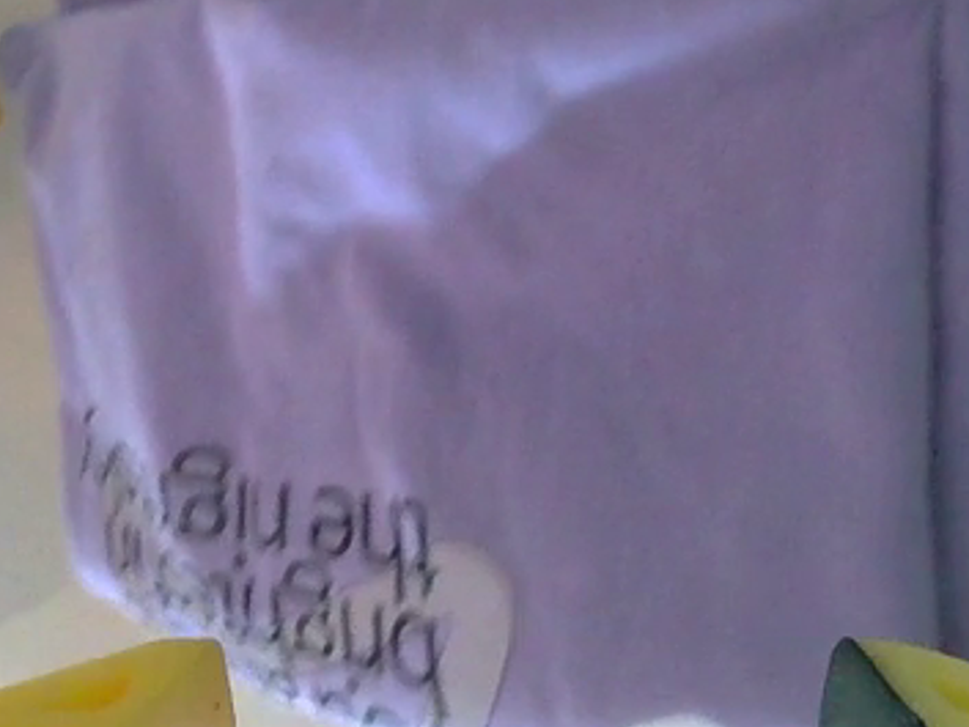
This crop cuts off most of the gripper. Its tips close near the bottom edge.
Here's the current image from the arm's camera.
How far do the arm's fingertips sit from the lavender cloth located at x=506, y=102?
107 millimeters
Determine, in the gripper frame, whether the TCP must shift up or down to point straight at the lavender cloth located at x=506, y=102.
up
